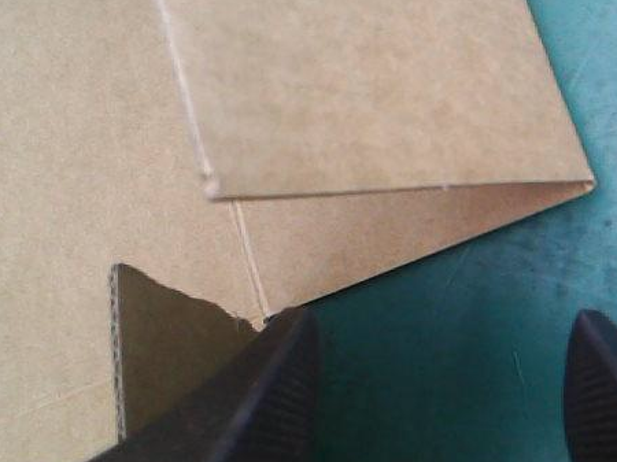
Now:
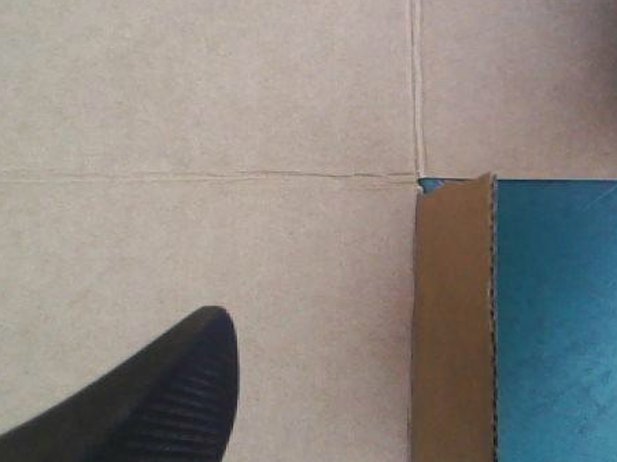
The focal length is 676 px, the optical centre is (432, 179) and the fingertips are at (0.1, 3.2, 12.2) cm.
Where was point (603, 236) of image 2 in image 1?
[473, 318]
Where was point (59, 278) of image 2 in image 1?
out of view
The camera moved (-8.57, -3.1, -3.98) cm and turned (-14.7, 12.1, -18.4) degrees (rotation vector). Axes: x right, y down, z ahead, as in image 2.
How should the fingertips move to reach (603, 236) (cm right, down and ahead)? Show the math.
Match in image 1: (473, 318)
Lens distortion: small
Without the rotation = (473, 318) rotated by (14.7, -12.1, 18.4) degrees = (313, 128)
Disparity in x = 313 − 603 = -290 px
Pixels from centre = 313 − 432 = -119 px
Depth = (focal length × move right − pixels from centre × move ahead) ÷ disparity = (676 × (-8.57) − (-119) × (-3.98)) ÷ (-290) = (-5793.32 − 473.62) ÷ (-290) = -6266.94 ÷ (-290) = 21.6 cm
Right of the camera = (x − centre x) × depth ÷ focal length = (603 − 432) × 21.6 ÷ 676 = 5.5 cm
Down from the camera = (y − centre y) × depth ÷ focal length = (236 − 179) × 21.6 ÷ 676 = 1.8 cm
From the fingertips = (right, down, depth) − fingertips = (5.5, 1.8, 21.6) − (0.1, 3.2, 12.2) = (5.4, -1.4, 9.4) cm
Would closing now pinch that exact spot? no
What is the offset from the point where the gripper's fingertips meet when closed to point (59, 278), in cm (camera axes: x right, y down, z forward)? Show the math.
Match in image 1: out of view, so can't triangulate
Depth by eye ≈ 24.4 cm
Right of the camera ≈ -13.3 cm
Down from the camera ≈ 3.6 cm
From the fingertips = (right, down, depth) − fingertips = (-13.3, 3.6, 24.4) − (0.1, 3.2, 12.2) = (-13.4, 0.4, 12.2) cm
Would closing now pinch that exact spot? no
